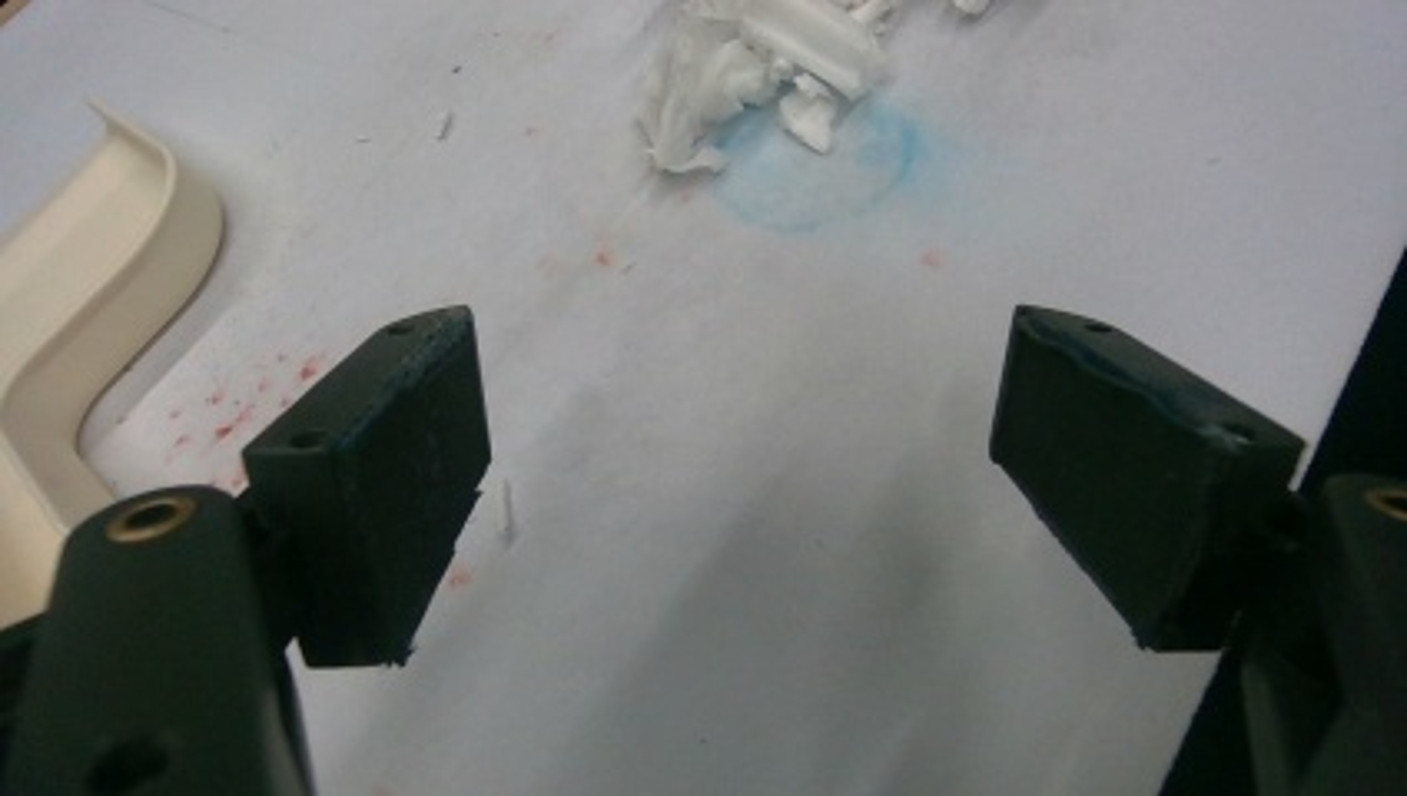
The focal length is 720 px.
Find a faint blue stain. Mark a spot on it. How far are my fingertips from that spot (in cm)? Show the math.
Where the fingertips would meet: at (735, 367), depth ~ 10.8 cm
Faint blue stain: at (794, 190), depth ~ 15.8 cm
Ahead = object depth - fingertip depth = 15.8 - 10.8 = 5.0 cm
Right of the fingertips ~ 1.5 cm
Down from the fingertips ~ -4.1 cm
Total distance = sqrt(ahead**2 + right**2 + down**2) = sqrt(5.0**2 + 1.5**2 + (-4.1)**2) = 6.6 cm
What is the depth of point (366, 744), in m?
0.127
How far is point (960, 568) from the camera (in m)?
0.115
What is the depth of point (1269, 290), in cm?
12.2
